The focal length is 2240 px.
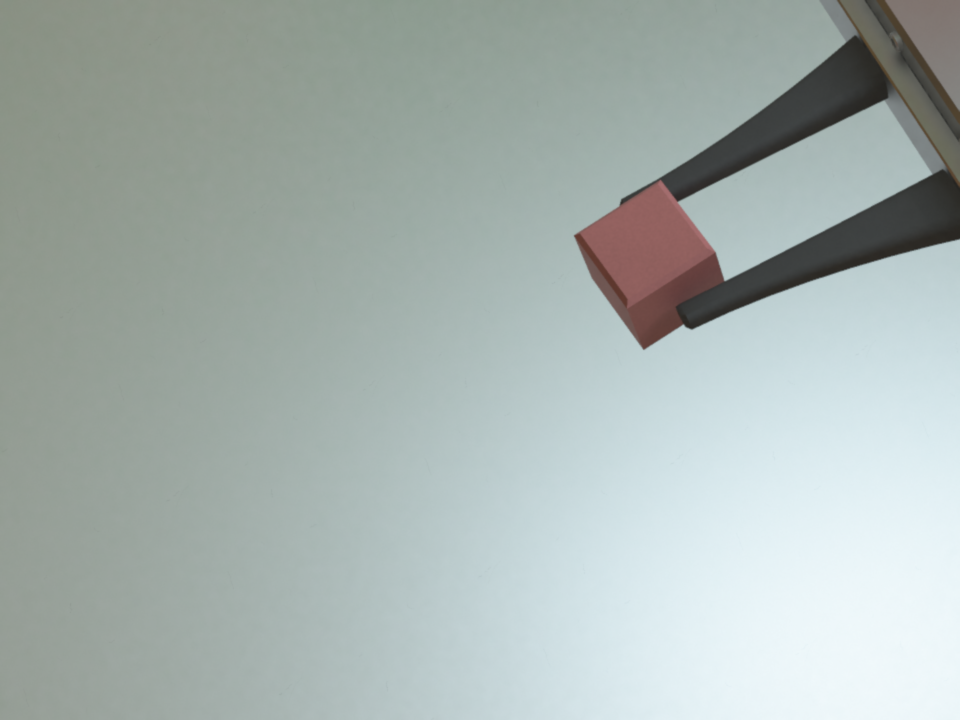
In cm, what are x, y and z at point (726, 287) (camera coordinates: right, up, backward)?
(5.8, 1.7, -52.6)

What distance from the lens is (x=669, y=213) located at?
52.8cm

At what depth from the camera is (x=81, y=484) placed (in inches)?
62.30

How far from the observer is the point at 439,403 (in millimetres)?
1608

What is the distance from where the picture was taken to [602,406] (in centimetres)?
160.9

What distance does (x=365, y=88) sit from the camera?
5.533 ft

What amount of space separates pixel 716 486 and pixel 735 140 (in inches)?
41.90

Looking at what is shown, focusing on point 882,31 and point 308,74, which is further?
point 308,74

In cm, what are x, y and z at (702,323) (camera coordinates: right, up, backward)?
(5.2, 0.9, -52.8)

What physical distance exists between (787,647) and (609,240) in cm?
106.8

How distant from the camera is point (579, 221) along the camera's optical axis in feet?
5.431

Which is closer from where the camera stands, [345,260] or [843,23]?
[843,23]

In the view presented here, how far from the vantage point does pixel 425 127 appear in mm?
1677

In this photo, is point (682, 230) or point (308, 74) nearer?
point (682, 230)

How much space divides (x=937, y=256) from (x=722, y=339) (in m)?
0.174

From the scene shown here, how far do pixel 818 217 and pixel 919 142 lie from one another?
1.136m

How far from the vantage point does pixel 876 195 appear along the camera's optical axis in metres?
1.667

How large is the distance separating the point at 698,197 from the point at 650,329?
1.142 m

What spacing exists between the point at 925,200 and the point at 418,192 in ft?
3.778

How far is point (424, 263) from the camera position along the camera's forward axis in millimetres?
1642

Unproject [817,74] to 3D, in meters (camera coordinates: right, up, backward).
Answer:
(0.082, 0.069, -0.544)
